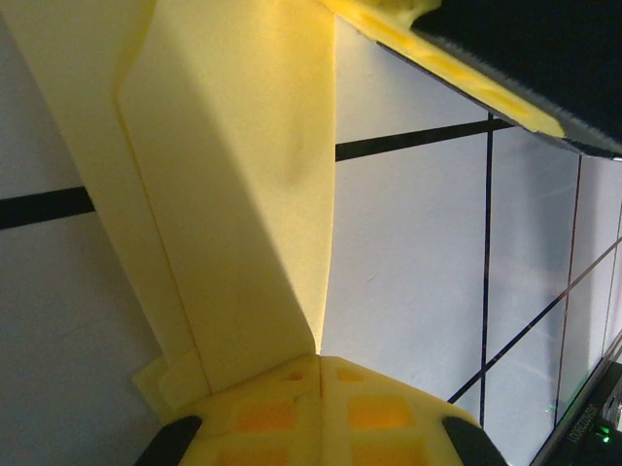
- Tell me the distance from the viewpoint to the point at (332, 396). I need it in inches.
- Depth: 2.8 in.
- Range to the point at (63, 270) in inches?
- Approximately 2.3 in.
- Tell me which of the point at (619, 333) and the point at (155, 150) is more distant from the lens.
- The point at (619, 333) is more distant.
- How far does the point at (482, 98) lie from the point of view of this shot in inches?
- The depth is 2.8 in.
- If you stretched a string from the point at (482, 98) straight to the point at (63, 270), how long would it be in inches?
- roughly 3.1 in
